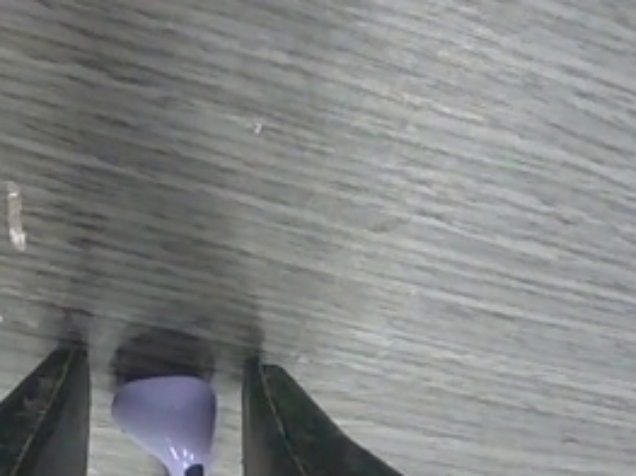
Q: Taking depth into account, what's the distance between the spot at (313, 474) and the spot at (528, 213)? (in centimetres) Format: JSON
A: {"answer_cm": 6.7}
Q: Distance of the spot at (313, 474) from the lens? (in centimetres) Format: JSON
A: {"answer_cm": 9.5}
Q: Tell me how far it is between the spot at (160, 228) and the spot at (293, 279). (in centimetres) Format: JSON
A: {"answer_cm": 2.2}
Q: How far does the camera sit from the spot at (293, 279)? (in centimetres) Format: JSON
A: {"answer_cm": 14.4}
